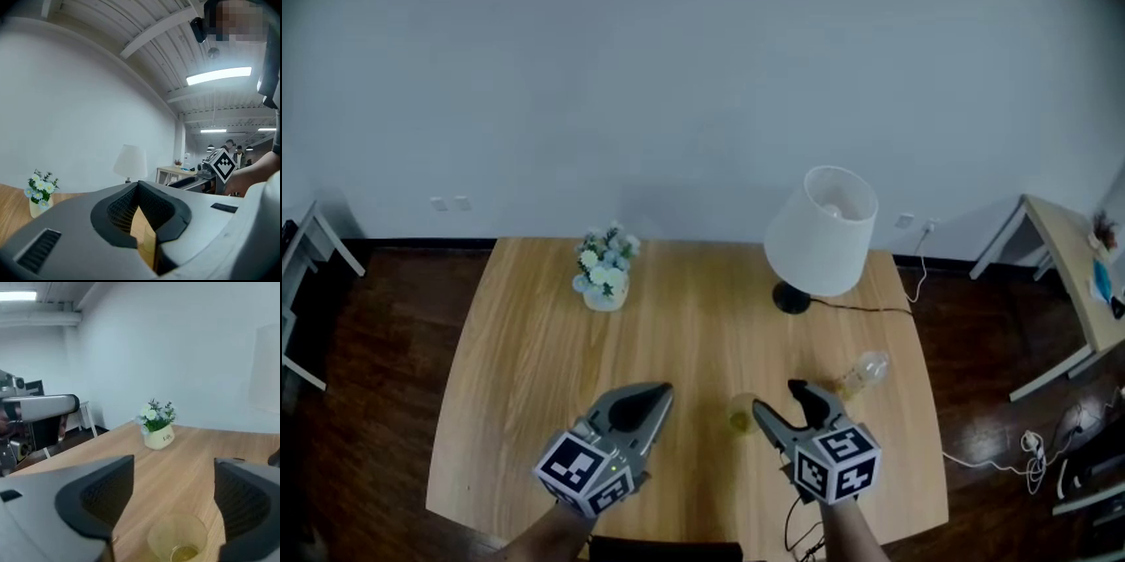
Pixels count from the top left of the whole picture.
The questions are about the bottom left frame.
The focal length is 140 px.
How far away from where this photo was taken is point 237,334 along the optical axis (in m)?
0.538

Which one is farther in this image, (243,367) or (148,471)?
(243,367)

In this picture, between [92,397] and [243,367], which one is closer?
[243,367]

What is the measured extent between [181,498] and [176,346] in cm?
92.9

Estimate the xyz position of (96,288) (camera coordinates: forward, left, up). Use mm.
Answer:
(1271, 637, 1570)

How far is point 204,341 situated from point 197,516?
2.857 feet

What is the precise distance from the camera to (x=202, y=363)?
0.780 m

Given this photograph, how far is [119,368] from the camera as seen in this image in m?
1.471

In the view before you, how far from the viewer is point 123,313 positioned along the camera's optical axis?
111.4 centimetres

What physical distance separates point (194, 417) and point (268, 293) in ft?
3.031

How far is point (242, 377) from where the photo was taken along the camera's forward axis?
632mm

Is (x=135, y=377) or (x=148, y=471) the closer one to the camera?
(x=148, y=471)

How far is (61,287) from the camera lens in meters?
1.445

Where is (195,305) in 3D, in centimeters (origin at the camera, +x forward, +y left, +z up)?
(62.8, -32.1, 71.2)

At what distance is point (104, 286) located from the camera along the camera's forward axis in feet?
3.859

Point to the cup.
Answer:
[177, 536]

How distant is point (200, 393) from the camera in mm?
886

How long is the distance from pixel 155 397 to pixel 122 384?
47.6 centimetres
